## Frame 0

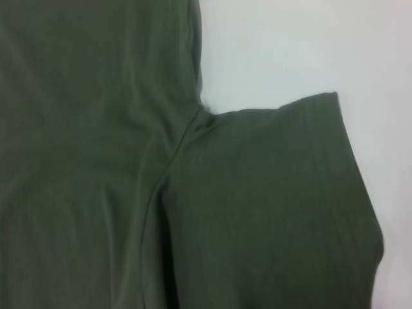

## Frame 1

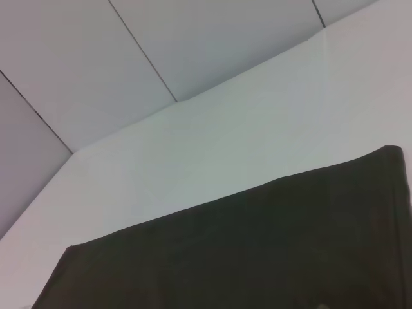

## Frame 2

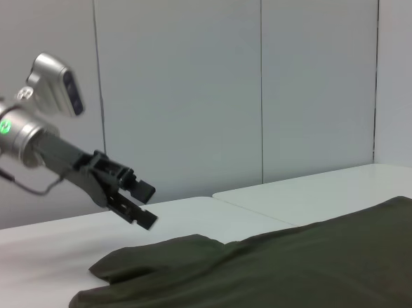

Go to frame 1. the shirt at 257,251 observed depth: 39.8 centimeters.
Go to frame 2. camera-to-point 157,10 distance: 90.4 centimeters.
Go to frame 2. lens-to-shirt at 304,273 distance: 51.0 centimeters.
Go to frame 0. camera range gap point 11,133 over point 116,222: 7.4 centimeters.
